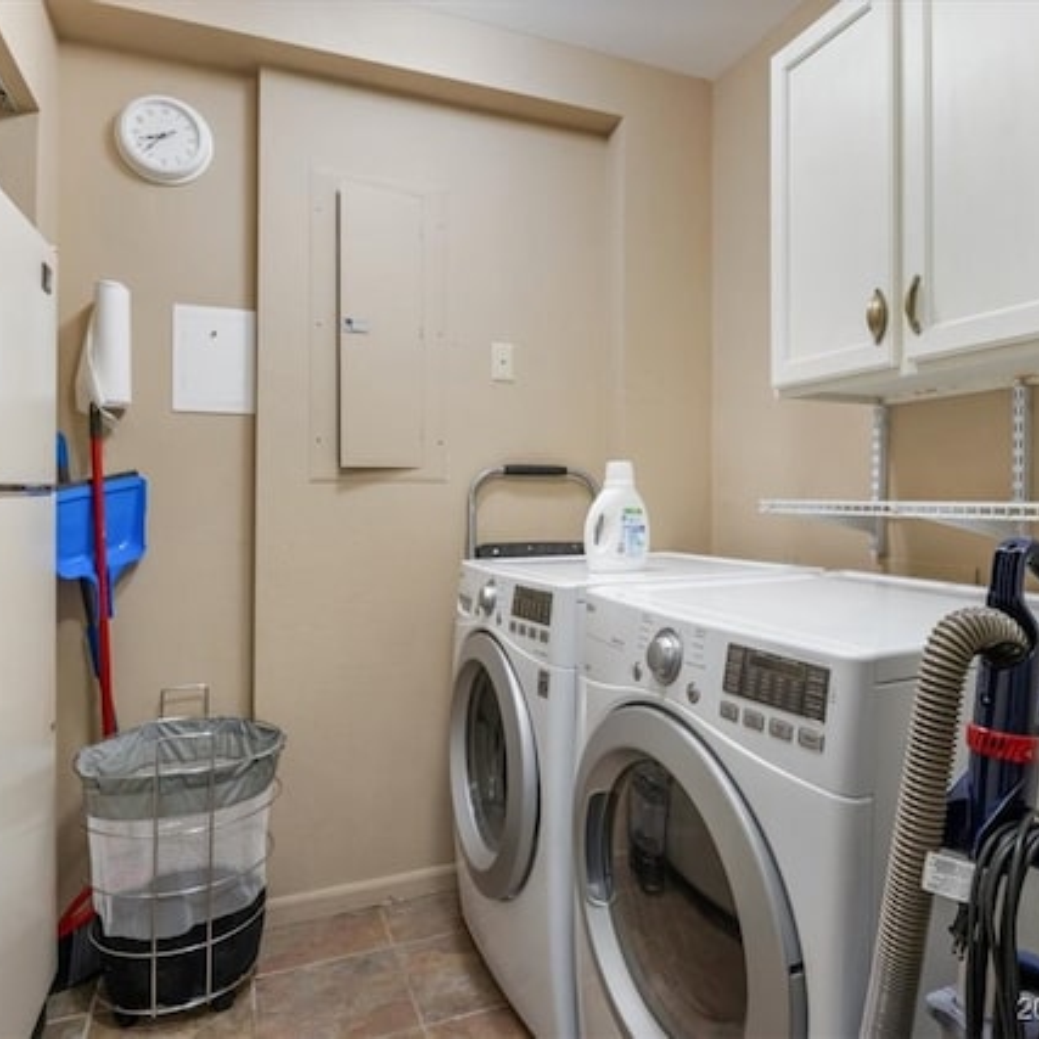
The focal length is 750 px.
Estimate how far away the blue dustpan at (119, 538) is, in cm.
184.3
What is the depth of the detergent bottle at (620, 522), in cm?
181.4
